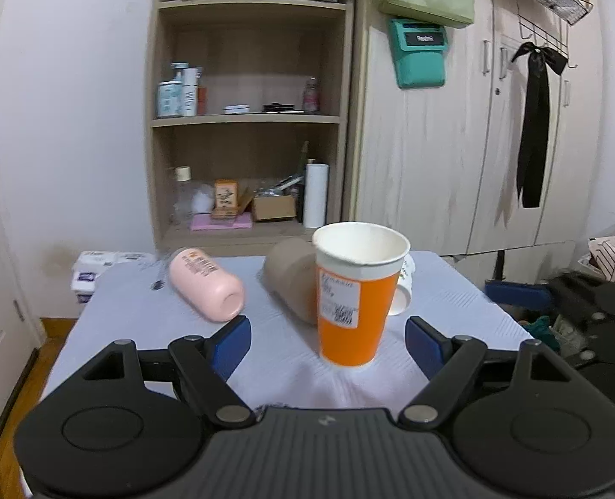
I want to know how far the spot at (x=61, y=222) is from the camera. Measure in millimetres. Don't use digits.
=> Nine hundred eighty-eight millimetres.
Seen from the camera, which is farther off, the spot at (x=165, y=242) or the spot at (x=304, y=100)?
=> The spot at (x=304, y=100).
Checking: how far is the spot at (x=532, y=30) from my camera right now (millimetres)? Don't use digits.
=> Five hundred ninety-six millimetres.
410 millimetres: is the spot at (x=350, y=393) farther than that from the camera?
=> No.
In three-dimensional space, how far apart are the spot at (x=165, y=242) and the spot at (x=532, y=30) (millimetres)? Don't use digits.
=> One thousand two hundred thirty-six millimetres.
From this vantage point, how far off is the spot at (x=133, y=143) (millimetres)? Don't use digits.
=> Nine hundred forty-five millimetres.
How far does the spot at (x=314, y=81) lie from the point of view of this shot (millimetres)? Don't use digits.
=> Nine hundred five millimetres.
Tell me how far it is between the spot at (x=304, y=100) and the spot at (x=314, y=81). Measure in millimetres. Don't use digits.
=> Sixty-nine millimetres.
